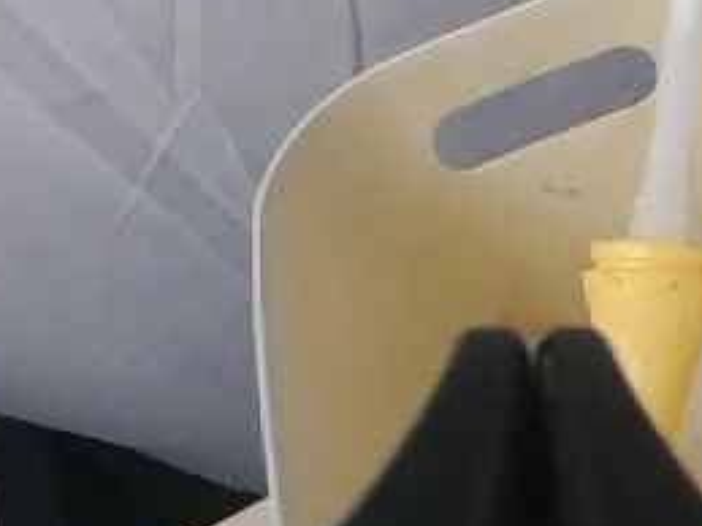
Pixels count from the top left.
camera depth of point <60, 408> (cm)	72.3
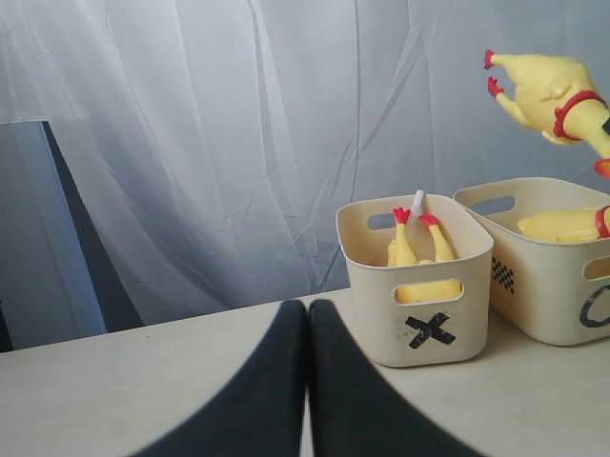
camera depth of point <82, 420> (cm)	56.1
